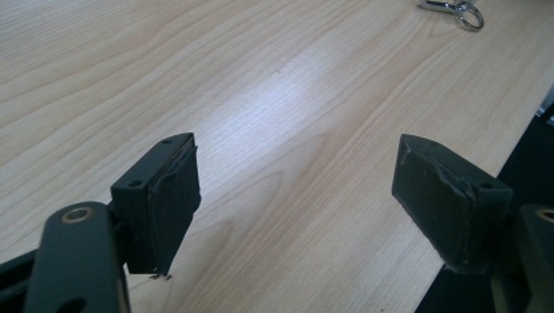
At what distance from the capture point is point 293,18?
21.9 centimetres

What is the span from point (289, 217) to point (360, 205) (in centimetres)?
4.3

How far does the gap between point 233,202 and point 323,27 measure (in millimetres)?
151

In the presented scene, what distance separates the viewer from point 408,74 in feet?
0.71

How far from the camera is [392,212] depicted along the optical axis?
0.17 m

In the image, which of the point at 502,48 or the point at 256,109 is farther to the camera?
the point at 502,48

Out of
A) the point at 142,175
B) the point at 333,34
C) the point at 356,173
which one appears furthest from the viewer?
the point at 333,34

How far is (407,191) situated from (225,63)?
141 millimetres

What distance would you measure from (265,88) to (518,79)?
8.40 inches

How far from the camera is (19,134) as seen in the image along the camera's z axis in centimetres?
15.1

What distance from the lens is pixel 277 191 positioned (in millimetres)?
163

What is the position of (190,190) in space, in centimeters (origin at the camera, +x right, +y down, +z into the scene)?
(-2.9, 1.2, 9.9)

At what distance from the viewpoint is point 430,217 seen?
0.09 m

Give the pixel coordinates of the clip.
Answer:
(456, 4)

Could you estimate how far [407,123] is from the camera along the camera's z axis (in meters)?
0.20

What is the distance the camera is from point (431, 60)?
0.23 metres

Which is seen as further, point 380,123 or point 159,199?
point 380,123

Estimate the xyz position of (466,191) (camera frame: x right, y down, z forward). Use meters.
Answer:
(0.048, 0.009, 0.073)
